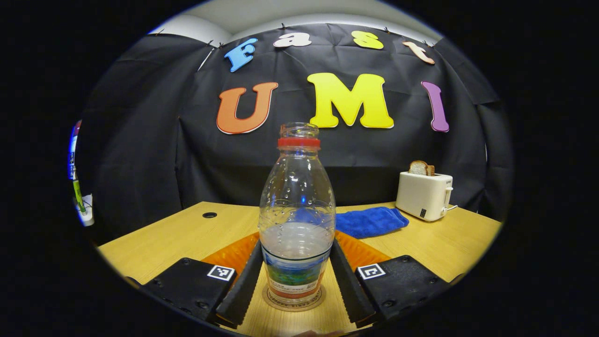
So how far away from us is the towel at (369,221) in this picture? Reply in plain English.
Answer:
Measured from the camera, the towel at (369,221) is 34.0 cm away.
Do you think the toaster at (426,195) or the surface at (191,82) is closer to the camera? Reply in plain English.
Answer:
Of the surface at (191,82) and the toaster at (426,195), the one nearer the lens is the toaster at (426,195).
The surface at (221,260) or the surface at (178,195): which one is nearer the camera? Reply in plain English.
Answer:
Out of the surface at (221,260) and the surface at (178,195), closest to the camera is the surface at (221,260).
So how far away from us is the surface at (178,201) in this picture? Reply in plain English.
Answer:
The surface at (178,201) appears at a camera distance of 53.7 cm.
